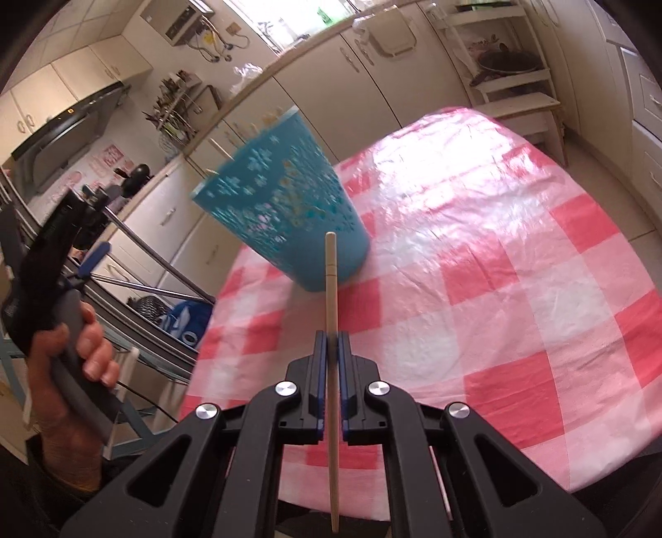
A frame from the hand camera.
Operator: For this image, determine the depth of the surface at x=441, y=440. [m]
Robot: 0.062 metres
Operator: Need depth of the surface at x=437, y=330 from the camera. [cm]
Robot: 16.8 centimetres
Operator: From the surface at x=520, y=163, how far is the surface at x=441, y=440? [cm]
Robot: 28.1 centimetres
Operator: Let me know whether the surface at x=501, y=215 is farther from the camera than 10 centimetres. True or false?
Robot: True
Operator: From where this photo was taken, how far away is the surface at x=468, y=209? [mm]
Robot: 217 millimetres
